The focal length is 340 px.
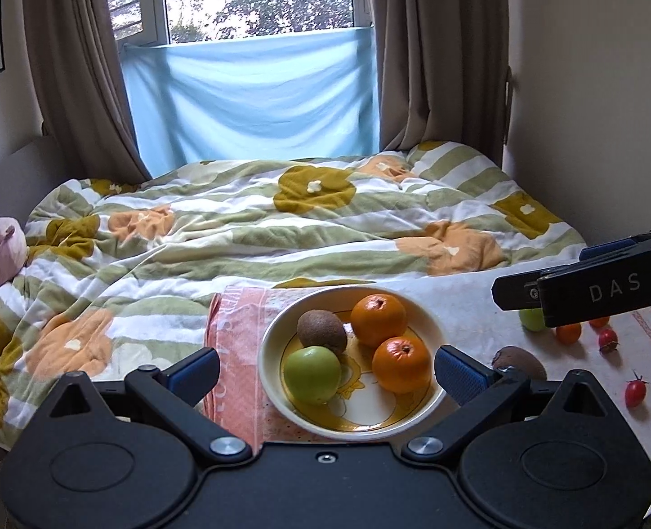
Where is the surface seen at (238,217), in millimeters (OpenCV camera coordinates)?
(-260, -141, 980)

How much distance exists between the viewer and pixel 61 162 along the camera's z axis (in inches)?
44.80

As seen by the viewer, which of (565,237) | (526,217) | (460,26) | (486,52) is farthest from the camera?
(486,52)

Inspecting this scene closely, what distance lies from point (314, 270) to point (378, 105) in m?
1.024

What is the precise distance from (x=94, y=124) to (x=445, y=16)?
1544mm

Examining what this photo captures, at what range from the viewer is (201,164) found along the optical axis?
4.186 ft

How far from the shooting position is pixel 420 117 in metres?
1.221

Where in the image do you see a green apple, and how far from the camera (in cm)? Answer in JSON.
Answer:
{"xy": [531, 320], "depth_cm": 35.6}

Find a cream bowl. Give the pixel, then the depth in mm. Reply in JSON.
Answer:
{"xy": [274, 380], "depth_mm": 321}

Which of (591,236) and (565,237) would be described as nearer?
(565,237)

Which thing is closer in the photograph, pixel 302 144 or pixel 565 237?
pixel 565 237

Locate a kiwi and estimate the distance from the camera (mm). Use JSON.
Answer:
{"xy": [322, 331], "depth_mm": 339}

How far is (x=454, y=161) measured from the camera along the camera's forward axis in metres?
1.161

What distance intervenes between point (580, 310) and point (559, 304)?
1.0 centimetres

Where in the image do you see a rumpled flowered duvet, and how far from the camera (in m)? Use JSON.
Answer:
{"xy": [260, 218], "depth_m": 0.985}

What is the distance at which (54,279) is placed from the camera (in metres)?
0.695

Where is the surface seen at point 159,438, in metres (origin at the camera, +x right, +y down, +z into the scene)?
(-0.035, 0.037, 0.058)

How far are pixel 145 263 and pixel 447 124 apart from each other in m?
1.236

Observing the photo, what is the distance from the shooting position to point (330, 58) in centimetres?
131.9

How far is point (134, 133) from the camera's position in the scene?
4.237 ft

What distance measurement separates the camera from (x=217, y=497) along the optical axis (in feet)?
0.152
